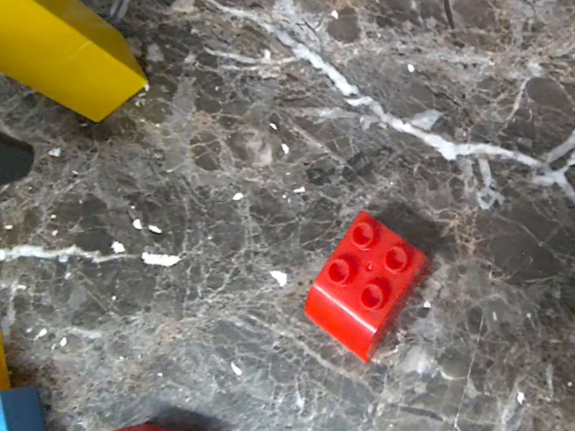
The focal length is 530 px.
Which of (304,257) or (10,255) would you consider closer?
(304,257)

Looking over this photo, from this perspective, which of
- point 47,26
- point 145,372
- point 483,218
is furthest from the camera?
point 145,372

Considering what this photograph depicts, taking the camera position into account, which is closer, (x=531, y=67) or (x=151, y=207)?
(x=531, y=67)

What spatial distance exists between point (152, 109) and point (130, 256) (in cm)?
6.7

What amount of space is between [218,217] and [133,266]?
45mm

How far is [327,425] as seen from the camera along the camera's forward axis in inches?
8.69

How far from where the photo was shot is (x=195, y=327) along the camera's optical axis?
252 millimetres

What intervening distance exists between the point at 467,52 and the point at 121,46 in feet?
0.542

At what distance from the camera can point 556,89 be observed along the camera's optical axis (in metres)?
0.208

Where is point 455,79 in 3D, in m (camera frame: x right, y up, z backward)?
(0.075, 0.057, -0.226)

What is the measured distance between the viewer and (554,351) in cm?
19.0

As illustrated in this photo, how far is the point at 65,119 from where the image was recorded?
0.989 feet

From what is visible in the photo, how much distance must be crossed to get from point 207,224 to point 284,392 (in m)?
0.079

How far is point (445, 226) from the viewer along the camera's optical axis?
21.6cm

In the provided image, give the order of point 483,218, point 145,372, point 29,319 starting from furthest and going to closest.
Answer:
point 29,319
point 145,372
point 483,218

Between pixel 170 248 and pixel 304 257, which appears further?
pixel 170 248

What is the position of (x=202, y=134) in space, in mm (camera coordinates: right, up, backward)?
(-36, 36, -270)

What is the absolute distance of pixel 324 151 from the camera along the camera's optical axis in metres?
0.244

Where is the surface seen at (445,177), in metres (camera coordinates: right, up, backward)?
(0.068, 0.015, -0.220)

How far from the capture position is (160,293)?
0.860 ft

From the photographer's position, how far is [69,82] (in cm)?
26.4

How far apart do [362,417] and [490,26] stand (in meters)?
0.167

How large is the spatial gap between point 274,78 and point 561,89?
13.2 cm
